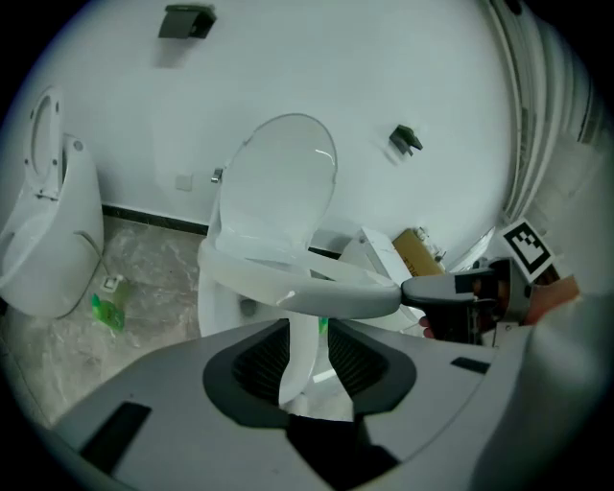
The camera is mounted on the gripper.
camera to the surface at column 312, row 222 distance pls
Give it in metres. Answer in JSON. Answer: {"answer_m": 0.529}
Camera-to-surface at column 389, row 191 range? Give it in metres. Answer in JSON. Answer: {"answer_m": 0.913}
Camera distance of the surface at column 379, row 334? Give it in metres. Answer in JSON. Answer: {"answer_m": 0.081}
